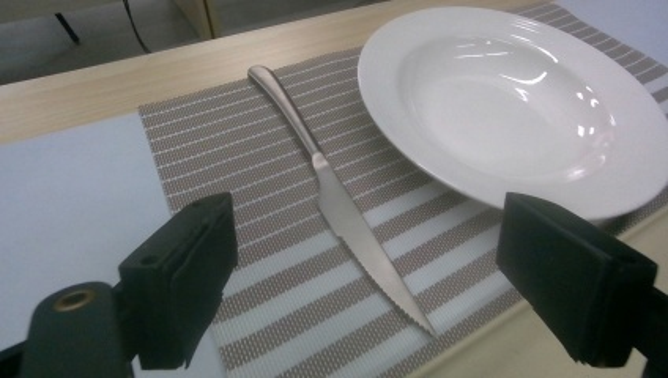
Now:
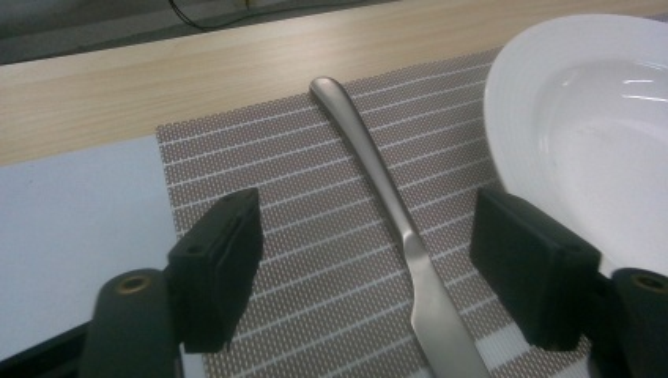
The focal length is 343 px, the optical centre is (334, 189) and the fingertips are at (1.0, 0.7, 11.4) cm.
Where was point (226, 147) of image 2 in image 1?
[189, 115]
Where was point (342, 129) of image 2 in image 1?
[272, 98]
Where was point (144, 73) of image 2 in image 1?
[126, 79]
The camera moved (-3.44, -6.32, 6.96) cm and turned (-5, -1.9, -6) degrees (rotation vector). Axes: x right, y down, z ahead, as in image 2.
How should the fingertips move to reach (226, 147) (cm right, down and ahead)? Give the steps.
In image 1: (189, 115)
Lens distortion: small
Corrected for the turn = (189, 115) rotated by (5, 1.9, 6) degrees = (209, 70)
Shift in y = 70 - 147 = -77 px
Pixels from centre = 70 - 189 = -119 px
Depth = (focal length * move down - pixels from centre * move ahead) / shift = (343 * (-6.32) - (-119) * 6.96) / (-77) = (-2167.76 - (-828.24)) / (-77) = -1339.52 / (-77) = 17.4 cm
Right of the camera = (x - centre x) * depth / focal length = (226 - 334) * 17.4 / 343 = -5.5 cm
Down from the camera = (y - centre y) * depth / focal length = (147 - 189) * 17.4 / 343 = -2.1 cm
From the fingertips = (right, down, depth) - fingertips = (-5.5, -2.1, 17.4) - (1.0, 0.7, 11.4) = (-6.5, -2.8, 6.0) cm
Between the fingers? no
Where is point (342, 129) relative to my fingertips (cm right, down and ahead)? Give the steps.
In image 1: (272, 98)
Lens distortion: small
Corrected for the turn = (272, 98) rotated by (5, 1.9, 6) degrees = (294, 60)
Shift in y = 60 - 129 = -69 px
Pixels from centre = 60 - 189 = -129 px
Depth = (focal length * move down - pixels from centre * move ahead) / shift = (343 * (-6.32) - (-129) * 6.96) / (-69) = (-2167.76 - (-897.84)) / (-69) = -1269.92 / (-69) = 18.4 cm
Right of the camera = (x - centre x) * depth / focal length = (342 - 334) * 18.4 / 343 = 0.4 cm
Down from the camera = (y - centre y) * depth / focal length = (129 - 189) * 18.4 / 343 = -3.2 cm
From the fingertips = (right, down, depth) - fingertips = (0.4, -3.2, 18.4) - (1.0, 0.7, 11.4) = (-0.6, -3.9, 7.0) cm
Between the fingers? no
